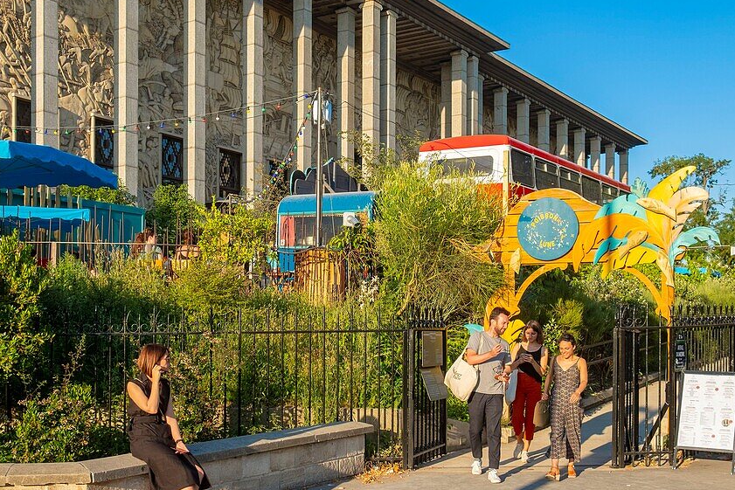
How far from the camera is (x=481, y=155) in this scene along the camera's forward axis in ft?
71.4

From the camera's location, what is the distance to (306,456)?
8.90 metres

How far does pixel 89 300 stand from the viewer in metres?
11.0

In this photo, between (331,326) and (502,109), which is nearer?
(331,326)

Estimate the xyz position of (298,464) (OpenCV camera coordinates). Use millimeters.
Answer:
(-677, 2150, 8806)

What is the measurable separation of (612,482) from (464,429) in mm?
2840

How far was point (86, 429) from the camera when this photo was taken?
814 centimetres

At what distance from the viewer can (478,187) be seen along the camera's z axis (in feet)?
54.2

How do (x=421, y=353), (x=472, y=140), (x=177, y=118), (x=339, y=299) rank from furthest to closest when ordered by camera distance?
(x=177, y=118) > (x=472, y=140) > (x=339, y=299) > (x=421, y=353)

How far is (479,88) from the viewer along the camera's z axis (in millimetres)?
52867

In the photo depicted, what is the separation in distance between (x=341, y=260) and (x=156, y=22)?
871 inches

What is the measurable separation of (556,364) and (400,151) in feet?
126

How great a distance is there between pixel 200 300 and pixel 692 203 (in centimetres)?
680

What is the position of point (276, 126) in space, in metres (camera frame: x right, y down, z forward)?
(-4.12, -5.39, 40.57)

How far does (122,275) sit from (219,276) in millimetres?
1454

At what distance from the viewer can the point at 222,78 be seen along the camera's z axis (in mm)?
37470

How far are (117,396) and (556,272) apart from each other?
38.7 ft

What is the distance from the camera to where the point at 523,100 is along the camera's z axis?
2437 inches

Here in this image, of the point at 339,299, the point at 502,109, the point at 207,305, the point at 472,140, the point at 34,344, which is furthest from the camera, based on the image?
the point at 502,109

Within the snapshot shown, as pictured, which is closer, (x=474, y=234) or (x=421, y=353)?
(x=421, y=353)

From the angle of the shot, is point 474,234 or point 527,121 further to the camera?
point 527,121

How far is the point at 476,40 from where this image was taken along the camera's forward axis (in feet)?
169

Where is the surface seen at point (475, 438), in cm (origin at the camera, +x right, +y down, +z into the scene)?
(117, 210, 978)
